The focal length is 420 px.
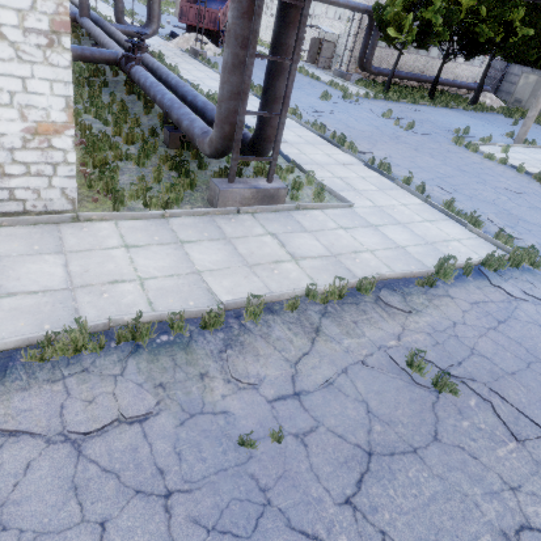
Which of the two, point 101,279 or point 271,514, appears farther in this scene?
point 101,279

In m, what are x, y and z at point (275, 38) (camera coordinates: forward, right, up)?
(8.45, 0.11, 4.80)

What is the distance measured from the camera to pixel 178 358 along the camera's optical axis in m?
5.64

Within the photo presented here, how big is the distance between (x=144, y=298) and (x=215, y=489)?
3133mm

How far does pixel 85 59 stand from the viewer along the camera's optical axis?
1613cm

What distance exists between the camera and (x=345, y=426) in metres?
5.27

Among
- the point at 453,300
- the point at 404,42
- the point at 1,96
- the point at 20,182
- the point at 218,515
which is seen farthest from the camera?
the point at 404,42

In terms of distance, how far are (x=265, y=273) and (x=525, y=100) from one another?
143 feet

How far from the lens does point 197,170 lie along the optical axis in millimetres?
11150

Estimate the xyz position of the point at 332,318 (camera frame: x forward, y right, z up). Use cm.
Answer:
(699, 103, -79)

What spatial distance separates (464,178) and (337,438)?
1371 cm

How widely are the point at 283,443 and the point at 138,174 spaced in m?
7.64

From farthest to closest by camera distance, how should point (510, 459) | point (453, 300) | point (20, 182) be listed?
point (453, 300) > point (20, 182) > point (510, 459)

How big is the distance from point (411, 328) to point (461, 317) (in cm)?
127

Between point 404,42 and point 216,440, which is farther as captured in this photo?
point 404,42

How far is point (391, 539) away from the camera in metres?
4.26

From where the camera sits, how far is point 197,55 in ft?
87.2

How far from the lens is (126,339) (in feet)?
18.3

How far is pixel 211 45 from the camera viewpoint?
30.8 metres

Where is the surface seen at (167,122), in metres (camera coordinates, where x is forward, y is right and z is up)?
(11.83, -2.95, 4.26)

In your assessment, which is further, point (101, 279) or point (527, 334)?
point (527, 334)

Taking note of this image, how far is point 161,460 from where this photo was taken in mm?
4456

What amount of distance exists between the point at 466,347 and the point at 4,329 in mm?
6933
